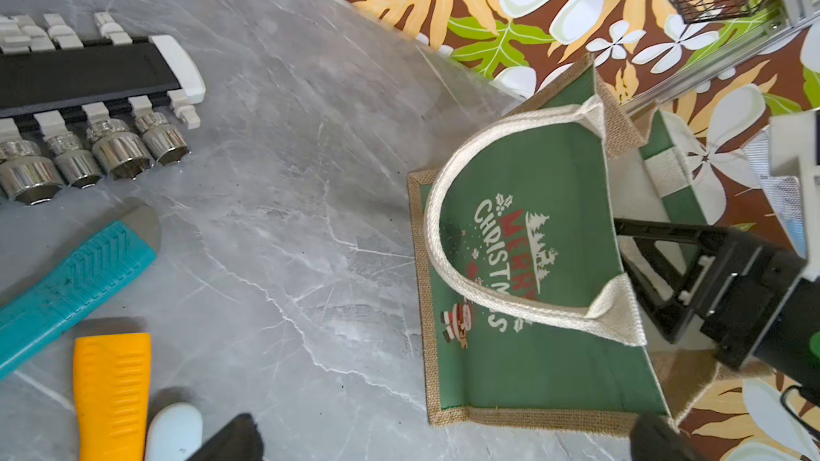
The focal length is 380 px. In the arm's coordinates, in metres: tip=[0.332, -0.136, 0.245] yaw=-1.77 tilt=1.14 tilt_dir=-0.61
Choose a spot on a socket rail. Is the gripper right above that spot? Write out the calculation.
Socket rail: at (42, 84)
Going straight down, the gripper lands at: (215, 445)
Offset right in the image ~ -0.155 m
Offset up in the image ~ 0.185 m
Image right, in the arm's axes = (cos(yaw), sin(yaw)) = (cos(-1.77), sin(-1.77)) = (-0.198, -0.980)
Image up, in the arm's axes = (-sin(yaw), cos(yaw)) = (0.980, -0.198)
Move = offset right * image right + offset up * image up = -0.155 * (-0.198, -0.980) + 0.185 * (0.980, -0.198) = (0.212, 0.115) m
Target = tip + move = (0.332, -0.136) + (0.212, 0.115) = (0.544, -0.021) m
Distance to move = sqrt(0.212**2 + 0.115**2) = 0.241 m
Lined up (within 0.02 m)? 0.241 >= 0.02, so no
